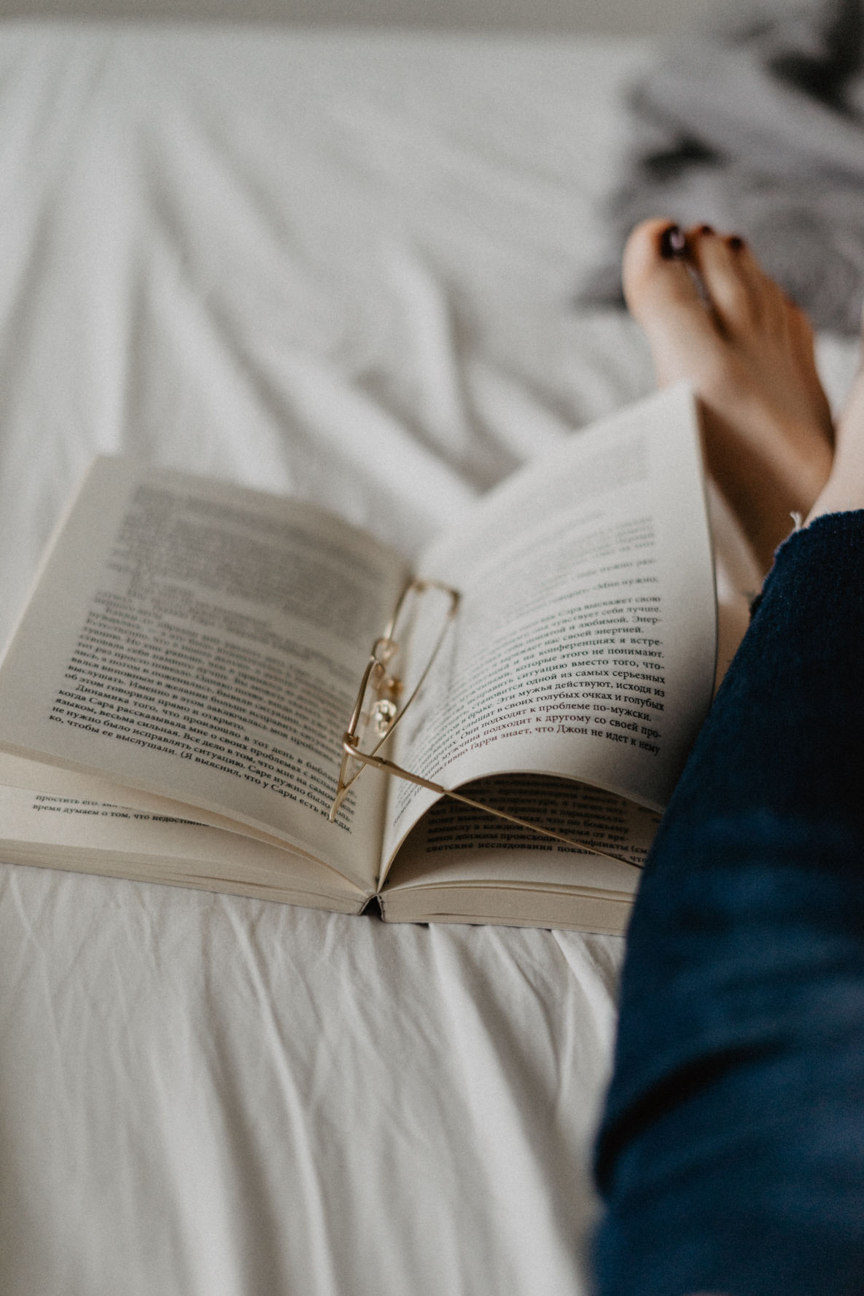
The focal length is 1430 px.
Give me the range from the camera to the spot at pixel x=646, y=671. About 458 millimeters.
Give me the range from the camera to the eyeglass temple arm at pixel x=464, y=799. About 442 millimeters.
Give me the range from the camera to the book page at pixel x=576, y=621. About 482 millimeters.
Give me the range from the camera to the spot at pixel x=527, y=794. About 477 millimeters.
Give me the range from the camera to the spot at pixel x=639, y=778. About 439 millimeters.
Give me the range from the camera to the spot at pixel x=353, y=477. About 664 millimeters.
